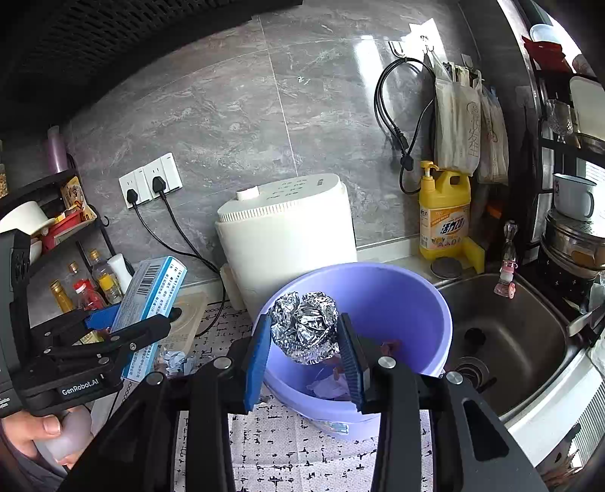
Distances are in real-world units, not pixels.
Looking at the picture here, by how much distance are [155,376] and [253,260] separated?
9.85 inches

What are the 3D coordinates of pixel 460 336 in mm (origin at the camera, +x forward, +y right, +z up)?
(452, 387, -189)

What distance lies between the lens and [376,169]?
0.476 meters

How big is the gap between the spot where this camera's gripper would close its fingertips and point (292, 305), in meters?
0.013

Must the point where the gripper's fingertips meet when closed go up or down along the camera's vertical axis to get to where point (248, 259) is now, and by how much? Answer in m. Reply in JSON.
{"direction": "up", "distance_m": 0.037}

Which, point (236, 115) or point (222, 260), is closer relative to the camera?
point (236, 115)

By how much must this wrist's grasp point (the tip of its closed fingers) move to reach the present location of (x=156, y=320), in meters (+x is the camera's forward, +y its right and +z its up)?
(0.008, -0.105, -0.007)

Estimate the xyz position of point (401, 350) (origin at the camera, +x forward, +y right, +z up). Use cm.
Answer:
(26.7, 12.9, -11.8)

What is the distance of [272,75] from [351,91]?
0.171 meters

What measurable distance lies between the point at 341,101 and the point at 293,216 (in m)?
0.322

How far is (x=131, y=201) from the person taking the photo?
1.437 feet

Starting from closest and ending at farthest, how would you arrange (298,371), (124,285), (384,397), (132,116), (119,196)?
1. (384,397)
2. (298,371)
3. (132,116)
4. (119,196)
5. (124,285)

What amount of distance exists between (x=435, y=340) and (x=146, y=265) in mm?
271

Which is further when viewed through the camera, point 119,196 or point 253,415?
point 119,196

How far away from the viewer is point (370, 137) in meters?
0.442

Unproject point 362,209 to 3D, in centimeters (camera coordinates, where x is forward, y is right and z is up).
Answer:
(51.9, 14.0, 11.7)

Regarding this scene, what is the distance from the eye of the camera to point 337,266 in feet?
0.956

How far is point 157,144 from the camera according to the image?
0.403 m

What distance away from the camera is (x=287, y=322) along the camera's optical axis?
12.9cm

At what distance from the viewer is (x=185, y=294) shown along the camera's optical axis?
575 millimetres

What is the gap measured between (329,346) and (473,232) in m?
0.588

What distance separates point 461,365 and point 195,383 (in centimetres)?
57.2

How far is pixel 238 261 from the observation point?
321mm

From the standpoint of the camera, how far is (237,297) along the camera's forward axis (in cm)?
46.9

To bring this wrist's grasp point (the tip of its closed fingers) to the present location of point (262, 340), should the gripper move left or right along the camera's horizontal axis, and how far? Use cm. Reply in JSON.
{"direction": "left", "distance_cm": 1.9}

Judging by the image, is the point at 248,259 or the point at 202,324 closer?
the point at 248,259

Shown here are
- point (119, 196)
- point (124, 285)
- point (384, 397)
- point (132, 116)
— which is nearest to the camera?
point (384, 397)
